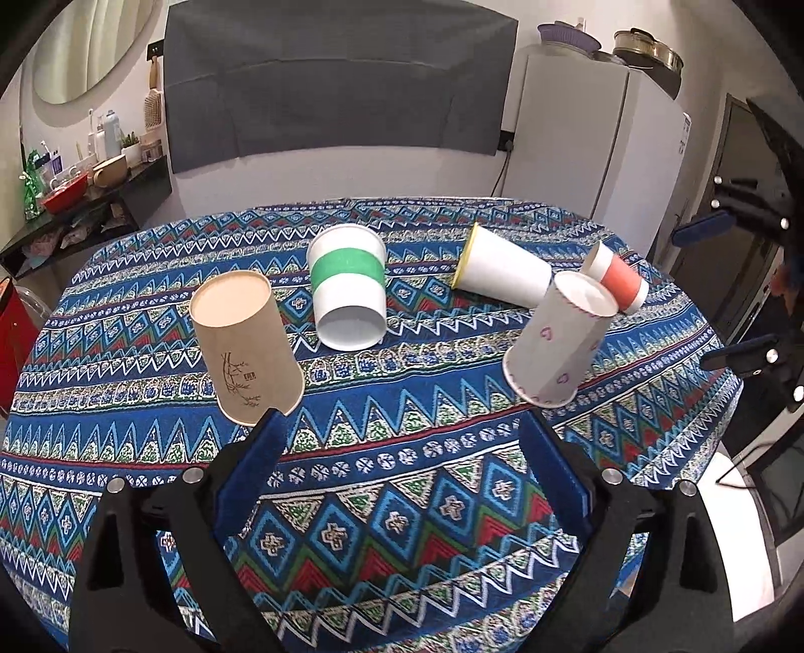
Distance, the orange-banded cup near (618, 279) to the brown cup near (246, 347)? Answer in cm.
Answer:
Approximately 39.1 cm
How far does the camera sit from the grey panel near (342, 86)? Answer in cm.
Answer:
Approximately 70.9 cm
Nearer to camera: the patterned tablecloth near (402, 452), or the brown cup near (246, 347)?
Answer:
The brown cup
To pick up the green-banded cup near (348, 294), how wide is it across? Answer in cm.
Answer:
Approximately 5.8 cm
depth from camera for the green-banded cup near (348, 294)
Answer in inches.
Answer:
Approximately 8.5 in
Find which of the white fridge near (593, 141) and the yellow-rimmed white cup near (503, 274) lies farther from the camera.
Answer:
The white fridge
